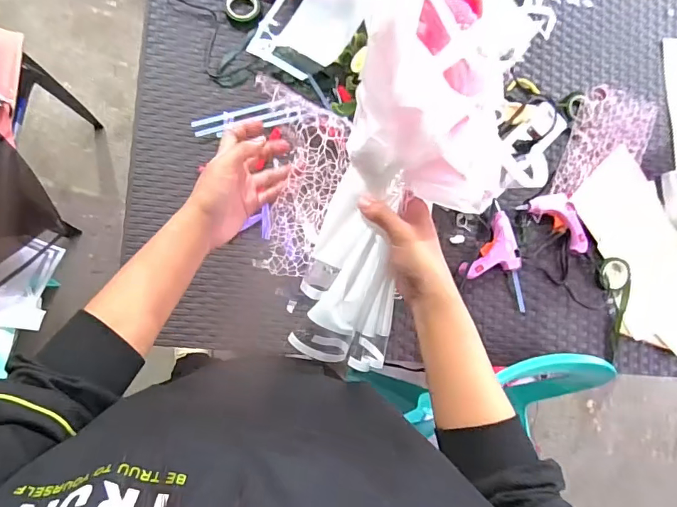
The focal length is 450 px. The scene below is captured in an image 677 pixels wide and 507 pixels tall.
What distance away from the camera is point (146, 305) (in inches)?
15.12

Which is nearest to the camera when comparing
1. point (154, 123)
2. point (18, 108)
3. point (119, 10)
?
point (154, 123)

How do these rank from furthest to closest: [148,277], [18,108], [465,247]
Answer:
[18,108] > [465,247] > [148,277]

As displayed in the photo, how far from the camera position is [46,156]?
4.196ft

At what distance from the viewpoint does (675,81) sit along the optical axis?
97.5 cm

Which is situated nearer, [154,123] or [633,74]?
[154,123]

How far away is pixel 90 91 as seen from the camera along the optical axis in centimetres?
137.0

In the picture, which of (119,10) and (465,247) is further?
(119,10)

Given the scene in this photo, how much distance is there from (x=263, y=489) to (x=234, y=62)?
2.324 feet

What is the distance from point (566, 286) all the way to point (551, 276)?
3.2 cm

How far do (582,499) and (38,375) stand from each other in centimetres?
184.1

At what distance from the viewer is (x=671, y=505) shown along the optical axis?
1.679m

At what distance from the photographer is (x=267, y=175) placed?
49.6 cm

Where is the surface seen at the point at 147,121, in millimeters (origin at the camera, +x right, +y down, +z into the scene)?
(-309, -211, 699)

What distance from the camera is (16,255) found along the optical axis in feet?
2.910

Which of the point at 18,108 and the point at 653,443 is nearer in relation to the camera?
the point at 18,108

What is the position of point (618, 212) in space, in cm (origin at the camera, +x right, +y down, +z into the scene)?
(50.2, -7.0, 89.2)

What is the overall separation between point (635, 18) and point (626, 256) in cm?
46.9

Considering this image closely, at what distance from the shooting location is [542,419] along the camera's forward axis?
1.608 meters

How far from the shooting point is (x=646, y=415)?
1.680 m

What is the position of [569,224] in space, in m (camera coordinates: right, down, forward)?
(0.397, -0.048, 0.842)

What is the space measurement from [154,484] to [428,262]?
0.295m

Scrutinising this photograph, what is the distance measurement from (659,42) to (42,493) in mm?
1200
